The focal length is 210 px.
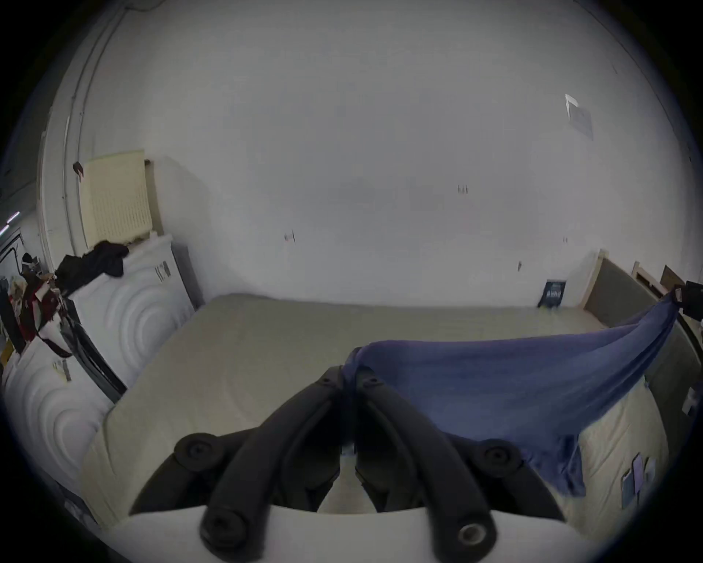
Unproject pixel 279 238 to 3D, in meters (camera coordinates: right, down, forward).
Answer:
(-0.288, -0.176, 0.787)

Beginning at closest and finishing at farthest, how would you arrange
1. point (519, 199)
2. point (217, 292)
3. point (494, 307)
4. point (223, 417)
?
point (223, 417) → point (519, 199) → point (494, 307) → point (217, 292)

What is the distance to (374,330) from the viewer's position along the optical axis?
2.246 feet

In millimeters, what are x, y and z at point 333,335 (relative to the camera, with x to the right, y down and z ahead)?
(-62, 173, 665)

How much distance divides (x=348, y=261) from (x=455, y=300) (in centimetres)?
48.6

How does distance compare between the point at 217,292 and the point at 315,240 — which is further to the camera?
the point at 217,292

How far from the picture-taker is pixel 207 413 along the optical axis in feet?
1.207

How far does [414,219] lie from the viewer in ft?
2.272

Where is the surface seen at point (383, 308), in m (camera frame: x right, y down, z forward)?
(0.124, 0.101, 0.805)

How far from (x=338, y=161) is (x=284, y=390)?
718 mm

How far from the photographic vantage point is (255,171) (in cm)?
66.7

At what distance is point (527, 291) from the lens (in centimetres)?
75.4

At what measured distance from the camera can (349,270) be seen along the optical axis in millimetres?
815

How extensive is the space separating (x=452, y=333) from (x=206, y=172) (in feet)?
3.843

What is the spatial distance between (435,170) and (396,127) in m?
0.196

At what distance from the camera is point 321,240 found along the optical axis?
30.38 inches

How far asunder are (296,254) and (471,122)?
831mm

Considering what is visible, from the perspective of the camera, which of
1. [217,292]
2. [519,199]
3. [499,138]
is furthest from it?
[217,292]

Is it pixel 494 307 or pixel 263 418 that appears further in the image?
pixel 494 307

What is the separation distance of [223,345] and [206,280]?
21.35 inches

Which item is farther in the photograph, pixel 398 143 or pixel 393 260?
pixel 393 260

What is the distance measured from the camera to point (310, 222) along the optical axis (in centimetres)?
74.4

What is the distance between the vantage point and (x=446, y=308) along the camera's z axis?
2.570 feet
